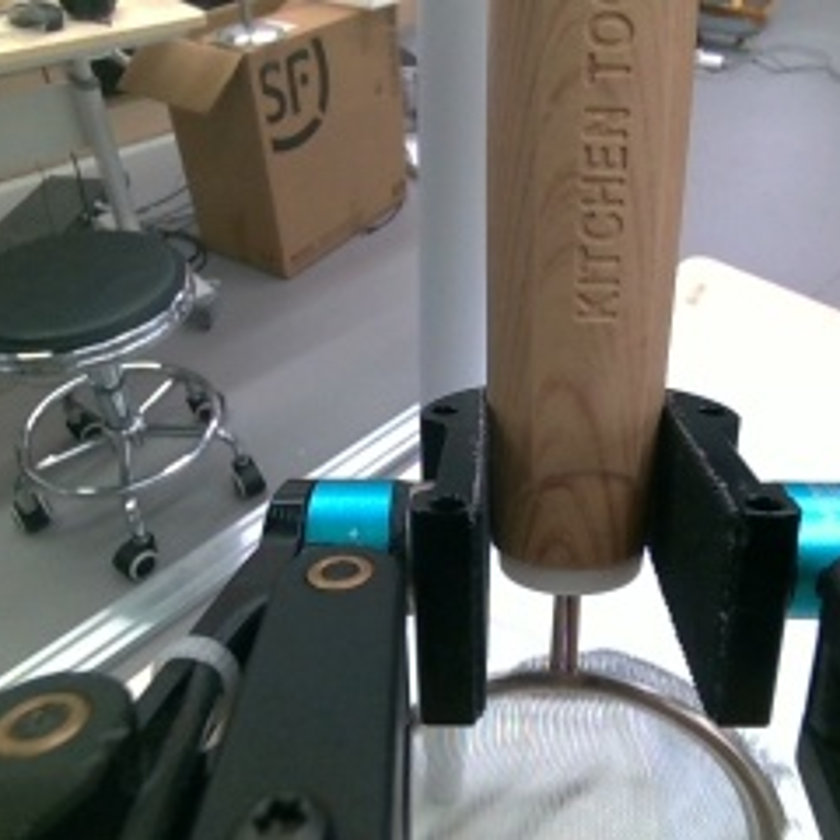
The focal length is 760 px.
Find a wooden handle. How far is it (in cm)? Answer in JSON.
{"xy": [589, 57], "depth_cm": 8.3}
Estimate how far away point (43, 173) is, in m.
2.140
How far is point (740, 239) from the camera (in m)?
2.157
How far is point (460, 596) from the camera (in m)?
0.079
